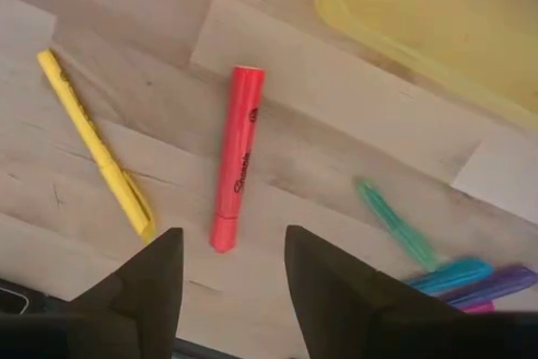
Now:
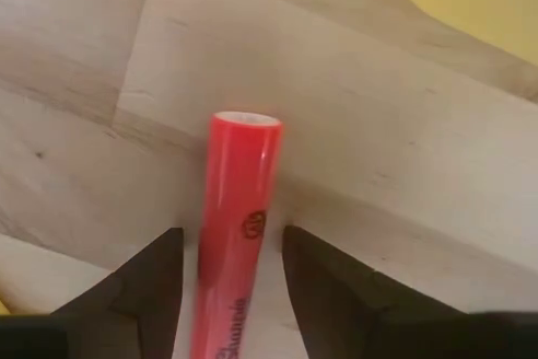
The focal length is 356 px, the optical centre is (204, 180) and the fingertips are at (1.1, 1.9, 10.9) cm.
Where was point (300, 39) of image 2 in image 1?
[274, 33]
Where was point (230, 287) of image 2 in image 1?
[241, 146]
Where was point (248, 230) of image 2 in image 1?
[251, 117]
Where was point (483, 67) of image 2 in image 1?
[352, 50]
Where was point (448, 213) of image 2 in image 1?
[337, 118]
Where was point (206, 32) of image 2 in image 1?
[233, 27]
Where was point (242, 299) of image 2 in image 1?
[247, 153]
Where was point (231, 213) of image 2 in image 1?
[244, 110]
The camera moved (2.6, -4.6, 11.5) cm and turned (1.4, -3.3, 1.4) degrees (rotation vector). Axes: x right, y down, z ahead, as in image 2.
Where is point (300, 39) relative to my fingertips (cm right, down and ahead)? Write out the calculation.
Match in image 1: (274, 33)
Lens distortion: small
Corrected for the turn = (274, 33) rotated by (-1.4, 3.3, -1.4) degrees = (291, 39)
Disparity in x = 291 − 300 = -9 px, too small to triangulate
Depth by eye ≈ 9.2 cm
Right of the camera = (x − centre x) × depth / focal length = (300 − 204) × 9.2 / 356 = 2.5 cm
Down from the camera = (y − centre y) × depth / focal length = (39 − 180) × 9.2 / 356 = -3.6 cm
From the fingertips = (right, down, depth) − fingertips = (2.5, -3.6, 9.2) − (1.1, 1.9, 10.9) = (1.4, -5.5, -1.7) cm
Between the fingers? no
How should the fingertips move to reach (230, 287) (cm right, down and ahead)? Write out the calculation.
Match in image 1: (241, 146)
Lens distortion: small
Corrected for the turn = (241, 146) rotated by (-1.4, 3.3, -1.4) degrees = (261, 153)
Disparity in y = 153 − 287 = -134 px
Pixels from centre = 153 − 180 = -27 px
Depth = (focal length × move down − pixels from centre × move ahead) / disparity = (356 × (-4.6) − (-27) × 11.5) / (-134) = (-1637.6 − (-310.5)) / (-134) = -1327.1 / (-134) = 9.9 cm
Right of the camera = (x − centre x) × depth / focal length = (230 − 204) × 9.9 / 356 = 0.7 cm
Down from the camera = (y − centre y) × depth / focal length = (287 − 180) × 9.9 / 356 = 3.0 cm
From the fingertips = (right, down, depth) − fingertips = (0.7, 3.0, 9.9) − (1.1, 1.9, 10.9) = (-0.4, 1.1, -1.0) cm
Between the fingers? yes
